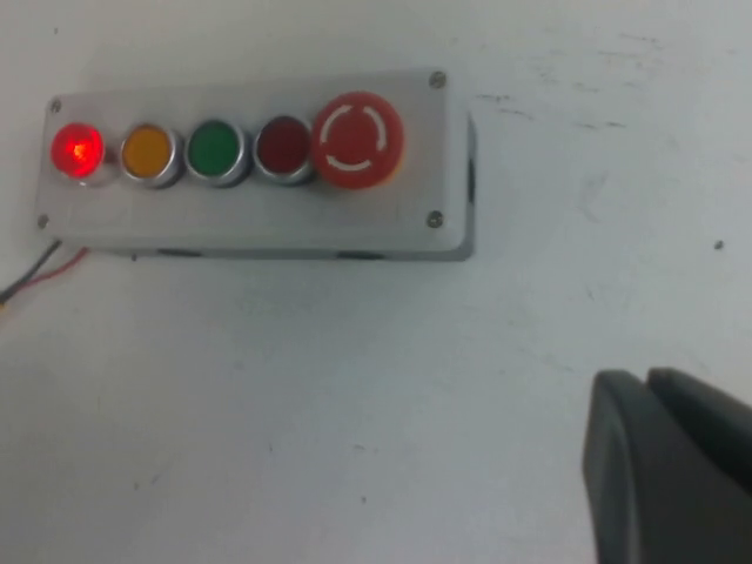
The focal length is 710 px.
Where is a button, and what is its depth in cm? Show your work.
Location: (358, 134)
Opposite edges: (357, 92), (357, 188)
Size in the image = 188 - 92 = 96 px
Actual size ≈ 3.9 cm
Distance = focal length · actual size / size in the image = 710 · 3.9 / 96 = 28.8 cm
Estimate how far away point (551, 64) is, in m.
0.35
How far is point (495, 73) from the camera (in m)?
0.35
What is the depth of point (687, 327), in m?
0.31
